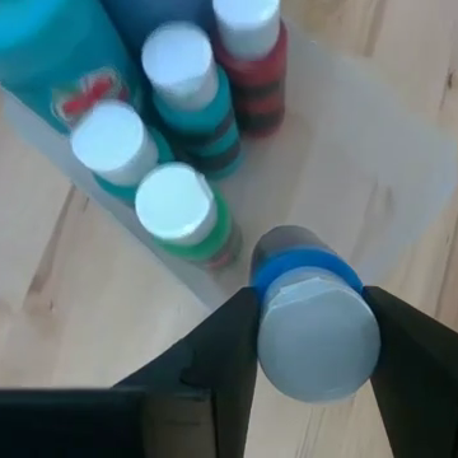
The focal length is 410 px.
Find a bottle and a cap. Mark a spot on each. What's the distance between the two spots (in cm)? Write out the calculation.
Bottle: pixel (190, 83), depth ≈ 15.7 cm
Cap: pixel (113, 144), depth ≈ 14.9 cm
Offset across the image ≈ 3.6 cm
Depth offset = 15.7 − 14.9 = 0.8 cm
Straight-line distance = √(offset across the image² + depth offset²) = √(3.6² + 0.8²) = 3.7 cm
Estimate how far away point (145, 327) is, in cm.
23.3
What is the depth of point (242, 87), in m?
0.20
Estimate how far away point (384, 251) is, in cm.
24.2
